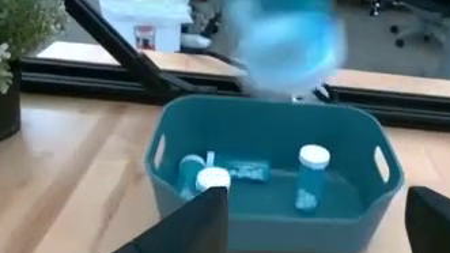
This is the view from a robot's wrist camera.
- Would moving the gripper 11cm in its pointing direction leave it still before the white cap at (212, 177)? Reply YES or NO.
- YES.
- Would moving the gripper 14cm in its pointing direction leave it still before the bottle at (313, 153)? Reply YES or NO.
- YES.
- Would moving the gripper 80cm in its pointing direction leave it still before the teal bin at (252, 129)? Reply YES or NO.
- NO.
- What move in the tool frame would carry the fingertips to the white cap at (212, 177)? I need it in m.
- It's 0.060m to the left, 0.105m down and 0.219m forward.
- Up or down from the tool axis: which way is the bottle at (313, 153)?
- In the end effector's frame, the vertical direction toward the bottle at (313, 153) is down.
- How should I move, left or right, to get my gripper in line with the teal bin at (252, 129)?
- Left!
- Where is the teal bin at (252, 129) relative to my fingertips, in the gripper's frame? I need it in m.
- Using the gripper's own axes, the move from the fingertips to the teal bin at (252, 129) is 0.033m to the left, 0.104m down and 0.321m forward.
